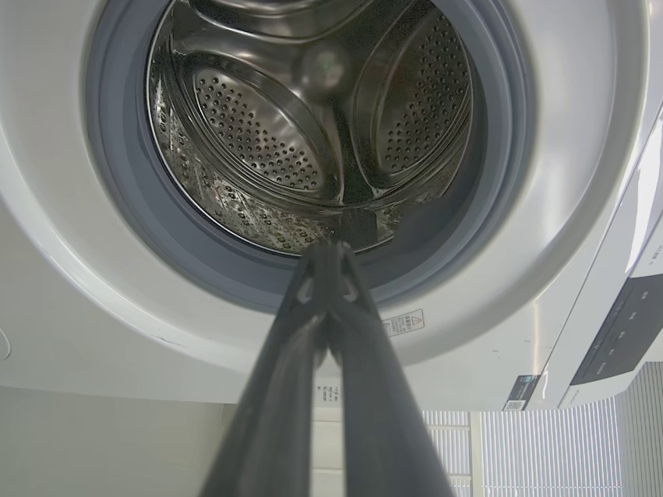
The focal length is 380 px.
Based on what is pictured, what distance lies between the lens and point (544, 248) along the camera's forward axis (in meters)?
0.335

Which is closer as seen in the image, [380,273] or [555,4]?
[555,4]

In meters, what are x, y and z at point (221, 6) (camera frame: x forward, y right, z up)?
(0.575, -0.171, 0.375)

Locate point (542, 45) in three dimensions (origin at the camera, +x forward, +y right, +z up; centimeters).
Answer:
(24.9, 14.2, 13.7)

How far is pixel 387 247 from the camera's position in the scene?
41.8 centimetres

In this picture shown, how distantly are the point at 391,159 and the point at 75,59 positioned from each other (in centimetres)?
52.8

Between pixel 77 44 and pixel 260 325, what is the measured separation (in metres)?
0.292

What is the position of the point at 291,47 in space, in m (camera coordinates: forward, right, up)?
(0.598, -0.064, 0.322)

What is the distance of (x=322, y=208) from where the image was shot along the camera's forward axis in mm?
769

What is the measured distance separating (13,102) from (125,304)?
0.205 metres

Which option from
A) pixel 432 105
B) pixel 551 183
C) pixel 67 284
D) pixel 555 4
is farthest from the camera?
pixel 432 105

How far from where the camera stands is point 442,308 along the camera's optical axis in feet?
1.262

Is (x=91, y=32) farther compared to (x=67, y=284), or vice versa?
(x=67, y=284)

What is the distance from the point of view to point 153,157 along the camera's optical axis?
1.231 feet

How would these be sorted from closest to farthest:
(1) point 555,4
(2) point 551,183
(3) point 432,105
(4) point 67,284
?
1. (1) point 555,4
2. (2) point 551,183
3. (4) point 67,284
4. (3) point 432,105

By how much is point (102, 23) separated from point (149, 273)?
0.221 metres

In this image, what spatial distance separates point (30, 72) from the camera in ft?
0.905

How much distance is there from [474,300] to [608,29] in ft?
0.793

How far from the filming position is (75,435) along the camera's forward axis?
74.3 cm

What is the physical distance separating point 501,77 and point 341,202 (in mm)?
525

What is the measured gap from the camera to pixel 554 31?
243 mm

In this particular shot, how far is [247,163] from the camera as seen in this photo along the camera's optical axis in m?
0.719

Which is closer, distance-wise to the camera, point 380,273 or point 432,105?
point 380,273
